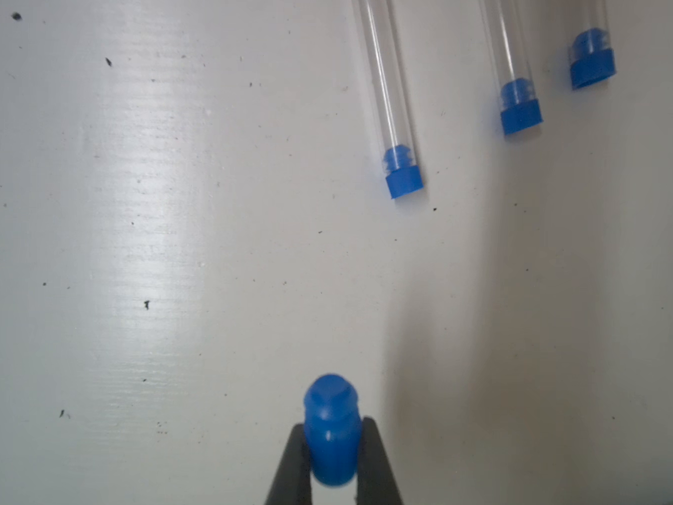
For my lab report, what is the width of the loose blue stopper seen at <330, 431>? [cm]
Something like 1.5 cm.

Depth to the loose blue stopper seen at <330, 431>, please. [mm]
Looks like 81 mm.

